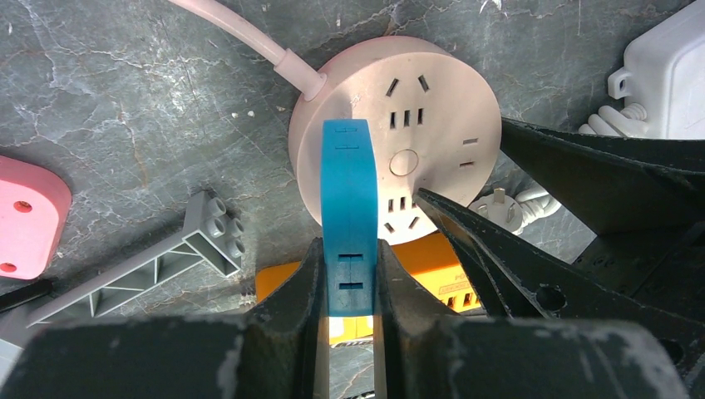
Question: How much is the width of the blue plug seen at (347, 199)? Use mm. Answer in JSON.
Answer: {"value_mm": 16}

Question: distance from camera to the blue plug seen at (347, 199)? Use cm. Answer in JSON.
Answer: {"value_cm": 10.1}

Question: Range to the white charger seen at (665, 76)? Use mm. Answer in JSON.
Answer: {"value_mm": 180}

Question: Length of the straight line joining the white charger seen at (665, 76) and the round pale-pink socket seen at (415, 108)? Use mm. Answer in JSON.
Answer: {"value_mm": 136}

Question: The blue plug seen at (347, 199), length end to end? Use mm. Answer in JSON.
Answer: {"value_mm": 68}

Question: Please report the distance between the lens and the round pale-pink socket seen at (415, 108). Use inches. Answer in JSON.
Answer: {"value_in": 6.0}

